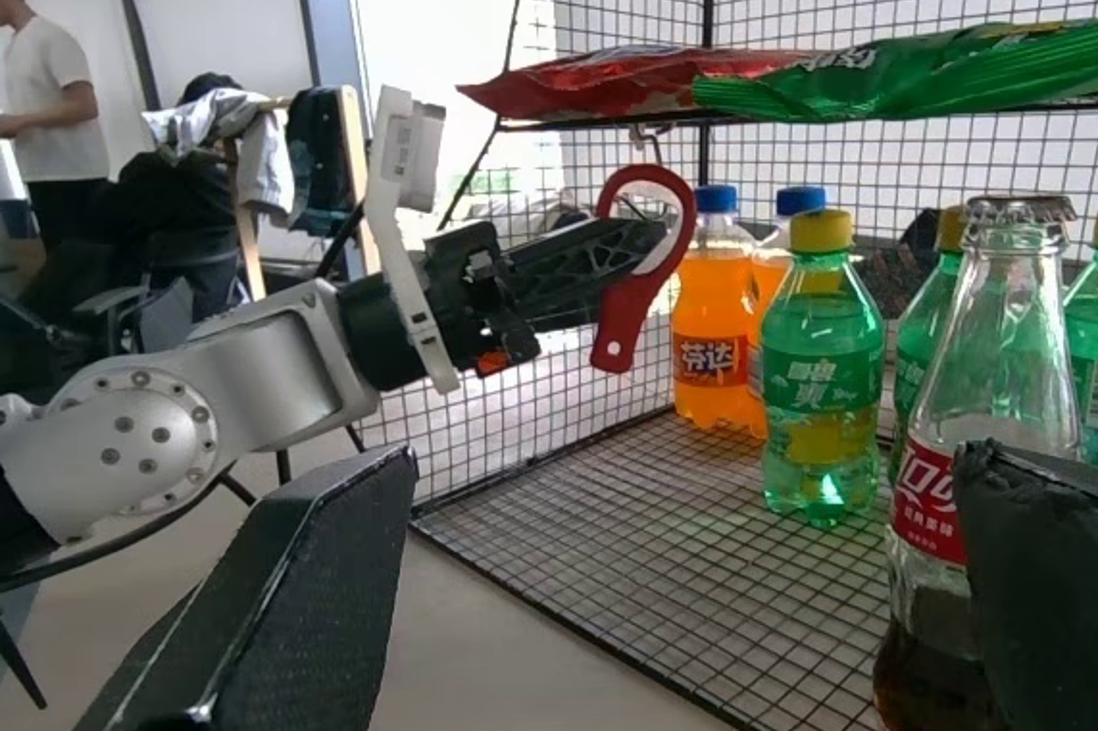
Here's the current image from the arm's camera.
**Question:** Tell me the width of the bottle at pixel (822, 331) in the real world.
**Answer:** 57 mm

**Question:** Before I go further, how long is the bottle at pixel (822, 331)?
**Answer:** 162 mm

**Question:** Checking: how far is the bottle at pixel (822, 331) from my camera right now?
**Answer:** 361 mm

